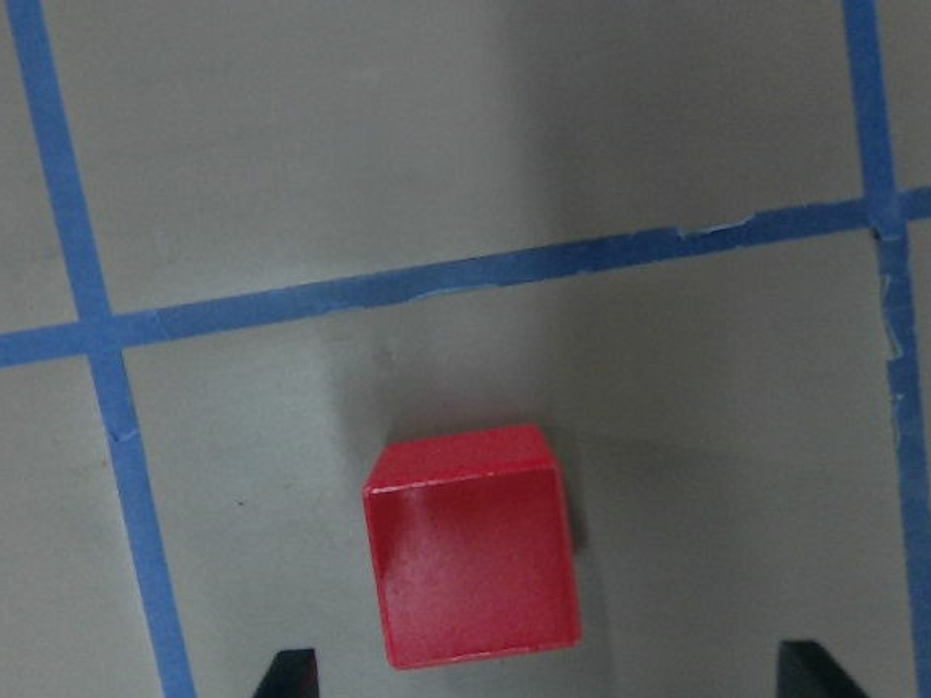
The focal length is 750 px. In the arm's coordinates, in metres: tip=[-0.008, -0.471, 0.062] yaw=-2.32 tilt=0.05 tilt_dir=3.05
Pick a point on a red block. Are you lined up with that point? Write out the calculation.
Red block: at (467, 510)
Going straight down, the gripper lands at: (531, 610)
Gap right in the image ≈ -0.015 m
Gap up in the image ≈ 0.025 m
Image right, in the arm's axes = (cos(yaw), sin(yaw)) = (cos(-2.32), sin(-2.32)) = (-0.681, -0.732)
Image up, in the arm's axes = (-sin(yaw), cos(yaw)) = (0.732, -0.681)
Move = gap right * image right + gap up * image up = -0.015 * (-0.681, -0.732) + 0.025 * (0.732, -0.681) = (0.029, -0.006) m
New position = tip + move = (-0.008, -0.471) + (0.029, -0.006) = (0.021, -0.477) m
Distance to move = sqrt(0.029^2 + (-0.006)^2) = 0.030 m
Lined up (within 0.02 m)? 0.030 >= 0.02, so no
